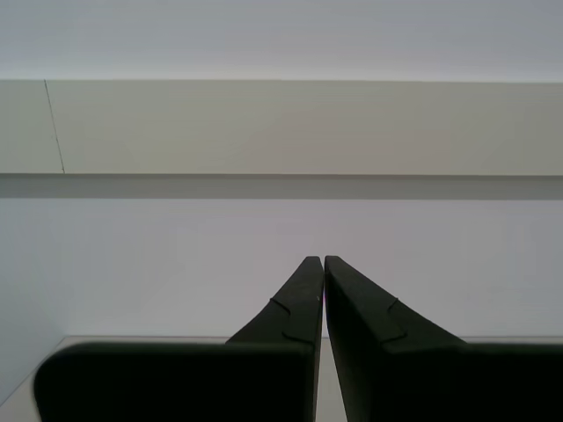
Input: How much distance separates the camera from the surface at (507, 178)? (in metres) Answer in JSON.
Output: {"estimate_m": 0.458}
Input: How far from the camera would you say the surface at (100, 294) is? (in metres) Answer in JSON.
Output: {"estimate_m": 0.515}
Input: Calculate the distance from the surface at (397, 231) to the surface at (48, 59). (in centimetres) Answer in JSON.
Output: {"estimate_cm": 48.0}
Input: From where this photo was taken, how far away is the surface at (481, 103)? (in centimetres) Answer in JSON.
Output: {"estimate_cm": 38.3}
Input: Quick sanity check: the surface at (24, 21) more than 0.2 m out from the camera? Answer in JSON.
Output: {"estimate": true}
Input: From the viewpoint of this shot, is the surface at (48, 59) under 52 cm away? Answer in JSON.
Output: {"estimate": true}
